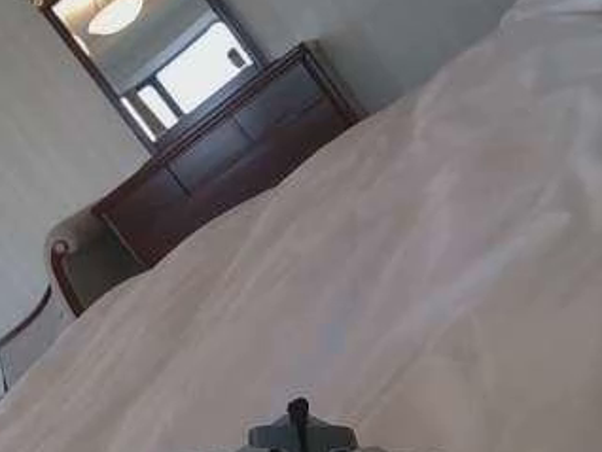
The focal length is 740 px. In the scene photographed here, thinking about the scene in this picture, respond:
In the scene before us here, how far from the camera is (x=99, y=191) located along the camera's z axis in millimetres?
3613

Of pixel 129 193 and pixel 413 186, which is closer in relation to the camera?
pixel 413 186

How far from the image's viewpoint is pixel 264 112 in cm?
297.9

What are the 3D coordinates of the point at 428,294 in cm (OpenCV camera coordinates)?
(7.3, 4.0, 42.9)

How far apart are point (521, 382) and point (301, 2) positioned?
10.567ft

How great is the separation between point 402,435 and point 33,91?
356.1cm

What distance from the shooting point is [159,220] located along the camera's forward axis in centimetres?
314.2

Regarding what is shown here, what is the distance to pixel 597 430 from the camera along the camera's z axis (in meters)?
0.213

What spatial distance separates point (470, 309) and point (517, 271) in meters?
0.031

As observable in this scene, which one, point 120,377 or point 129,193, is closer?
point 120,377

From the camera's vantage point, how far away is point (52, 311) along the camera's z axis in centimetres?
366.5

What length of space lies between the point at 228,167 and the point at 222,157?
1.77 inches

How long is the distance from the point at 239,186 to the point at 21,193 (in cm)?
128.4

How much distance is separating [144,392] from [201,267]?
414 millimetres

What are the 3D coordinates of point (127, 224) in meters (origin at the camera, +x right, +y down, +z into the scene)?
(-0.743, -0.005, 3.162)

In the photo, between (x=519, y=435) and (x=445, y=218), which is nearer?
(x=519, y=435)

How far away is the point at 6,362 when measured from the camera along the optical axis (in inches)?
148.12

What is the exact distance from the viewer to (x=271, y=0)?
3317mm

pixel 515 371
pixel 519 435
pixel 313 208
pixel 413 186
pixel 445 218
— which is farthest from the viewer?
pixel 313 208

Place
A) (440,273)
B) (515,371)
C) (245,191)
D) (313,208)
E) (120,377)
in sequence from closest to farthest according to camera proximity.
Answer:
(515,371) → (440,273) → (120,377) → (313,208) → (245,191)

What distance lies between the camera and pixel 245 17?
3.346 meters

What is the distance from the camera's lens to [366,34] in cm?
331.4

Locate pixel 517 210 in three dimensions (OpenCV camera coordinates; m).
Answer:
(0.125, -0.008, 0.437)
